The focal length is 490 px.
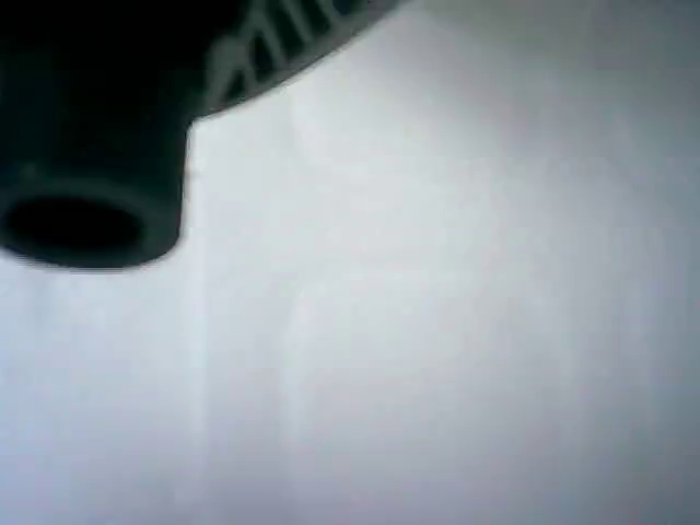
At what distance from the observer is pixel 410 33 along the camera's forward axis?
18.8 centimetres

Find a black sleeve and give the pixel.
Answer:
(93,208)
